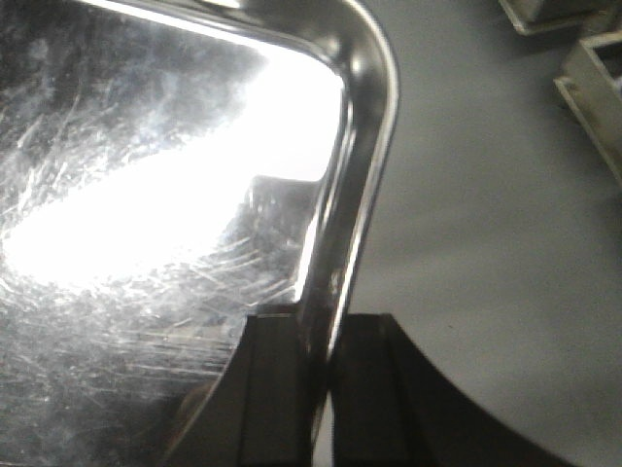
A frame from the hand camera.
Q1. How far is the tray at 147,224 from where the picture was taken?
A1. 144 mm.

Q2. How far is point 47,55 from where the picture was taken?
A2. 143 mm.

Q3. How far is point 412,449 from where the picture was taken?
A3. 75 mm.

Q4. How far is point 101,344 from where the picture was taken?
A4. 142 mm.

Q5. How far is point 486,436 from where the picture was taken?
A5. 70 mm.

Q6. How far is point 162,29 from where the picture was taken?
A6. 144 mm.

